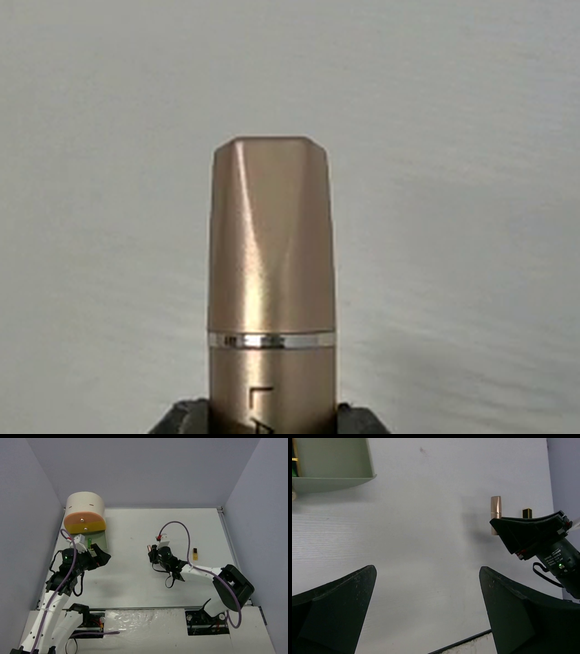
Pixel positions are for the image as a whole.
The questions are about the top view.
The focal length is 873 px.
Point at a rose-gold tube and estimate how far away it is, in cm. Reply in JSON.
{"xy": [274, 274], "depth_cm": 13.6}
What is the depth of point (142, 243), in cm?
27.4
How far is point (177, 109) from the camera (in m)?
0.284
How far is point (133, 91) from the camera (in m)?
0.291
